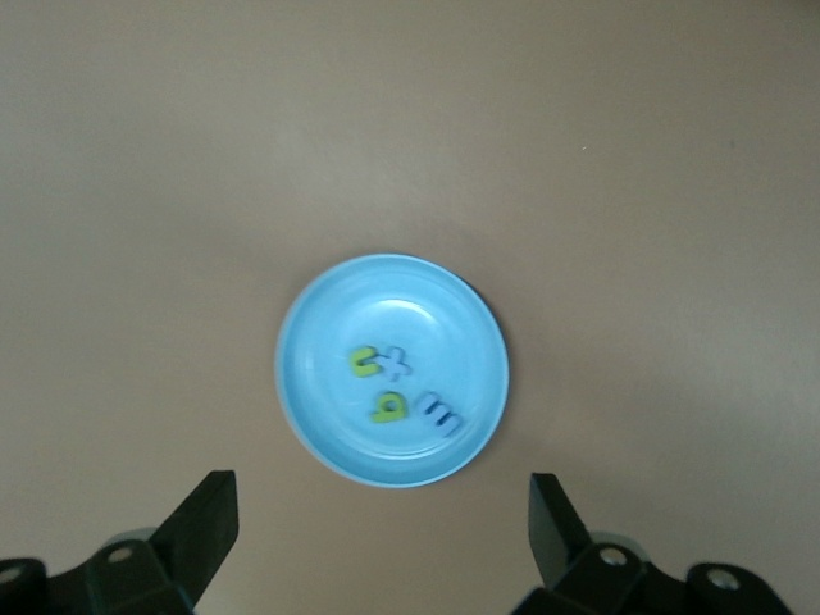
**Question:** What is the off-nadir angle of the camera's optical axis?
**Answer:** 11°

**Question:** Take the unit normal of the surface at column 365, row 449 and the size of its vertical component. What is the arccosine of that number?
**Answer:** 20°

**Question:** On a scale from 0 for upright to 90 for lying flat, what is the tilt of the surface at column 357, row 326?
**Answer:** 89°

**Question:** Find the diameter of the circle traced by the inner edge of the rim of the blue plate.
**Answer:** 7.5 inches

